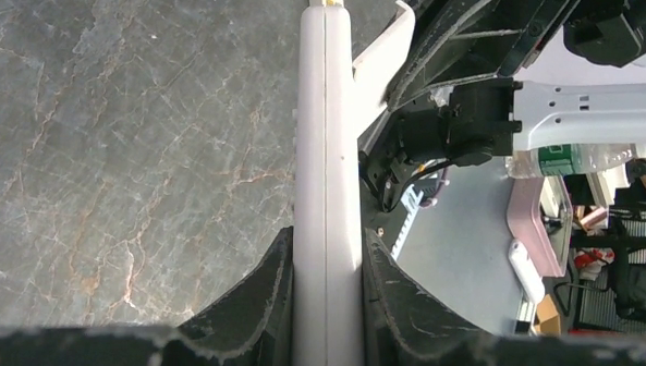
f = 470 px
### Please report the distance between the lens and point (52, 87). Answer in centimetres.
29.6 centimetres

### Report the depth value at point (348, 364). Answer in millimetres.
43 millimetres

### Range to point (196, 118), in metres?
0.374 metres

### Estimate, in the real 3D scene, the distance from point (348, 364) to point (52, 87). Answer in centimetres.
31.5 centimetres

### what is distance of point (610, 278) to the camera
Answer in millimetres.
3773 millimetres

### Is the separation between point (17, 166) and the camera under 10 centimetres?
no

